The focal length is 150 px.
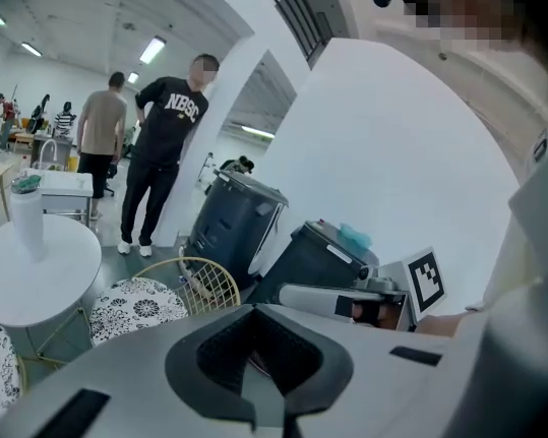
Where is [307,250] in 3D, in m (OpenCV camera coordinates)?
(0.186, 0.172, 0.831)

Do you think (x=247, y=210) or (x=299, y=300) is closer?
(x=299, y=300)

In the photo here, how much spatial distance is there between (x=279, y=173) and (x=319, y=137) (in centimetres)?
59.3

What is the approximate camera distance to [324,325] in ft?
0.229

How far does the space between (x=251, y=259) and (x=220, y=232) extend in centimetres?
43.4

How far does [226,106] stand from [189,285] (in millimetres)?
1669

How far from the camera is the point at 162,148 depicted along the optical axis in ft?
3.019

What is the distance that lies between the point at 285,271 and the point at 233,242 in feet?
1.479

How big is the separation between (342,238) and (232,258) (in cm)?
80.7

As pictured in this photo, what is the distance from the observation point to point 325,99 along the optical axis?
1562mm

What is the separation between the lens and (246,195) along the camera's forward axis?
1.033 m

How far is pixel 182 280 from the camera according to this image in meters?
1.198

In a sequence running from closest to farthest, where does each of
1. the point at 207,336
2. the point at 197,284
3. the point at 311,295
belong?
the point at 207,336, the point at 311,295, the point at 197,284

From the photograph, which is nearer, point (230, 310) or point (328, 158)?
point (230, 310)

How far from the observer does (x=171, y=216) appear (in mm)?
1331

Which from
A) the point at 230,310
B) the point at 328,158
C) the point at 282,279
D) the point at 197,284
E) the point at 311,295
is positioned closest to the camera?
the point at 230,310

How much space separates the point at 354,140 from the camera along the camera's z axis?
141.4 cm

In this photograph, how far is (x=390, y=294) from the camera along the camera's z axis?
0.125 metres

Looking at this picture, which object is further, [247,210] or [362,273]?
[247,210]

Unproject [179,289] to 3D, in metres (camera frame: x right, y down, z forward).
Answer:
(-0.812, 0.613, 1.106)

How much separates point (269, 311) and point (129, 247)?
1728 mm

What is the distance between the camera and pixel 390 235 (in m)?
1.262

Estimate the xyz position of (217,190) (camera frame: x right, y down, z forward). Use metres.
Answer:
(-0.450, -0.232, 1.162)
